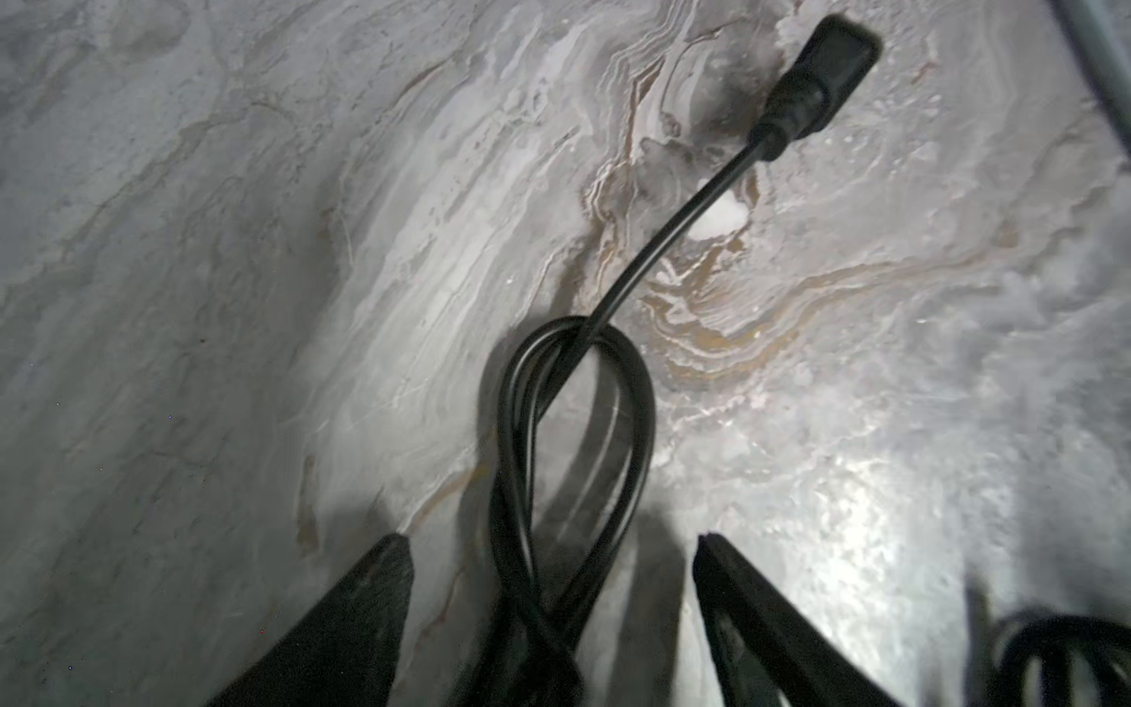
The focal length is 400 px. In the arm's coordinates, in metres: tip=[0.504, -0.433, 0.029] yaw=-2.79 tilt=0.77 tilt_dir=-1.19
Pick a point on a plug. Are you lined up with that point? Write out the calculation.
Plug: pixel (838, 57)
Where the gripper would land, going straight down: (558, 550)
Offset right in the picture ≈ 0.079 m
Offset up in the picture ≈ 0.119 m
Picture right, in the arm's axes = (cos(yaw), sin(yaw)) = (cos(-2.79), sin(-2.79)) = (-0.939, -0.344)
Picture up, in the arm's axes = (-sin(yaw), cos(yaw)) = (0.344, -0.939)
Move = offset right × picture right + offset up × picture up = 0.079 × (-0.939, -0.344) + 0.119 × (0.344, -0.939) = (-0.033, -0.139) m
New position = tip + move = (0.504, -0.433) + (-0.033, -0.139) = (0.471, -0.572) m
Length of the move = √((-0.033)² + (-0.139)²) = 0.143 m
Lined up (within 0.02 m)? 0.143 ≥ 0.02, so no
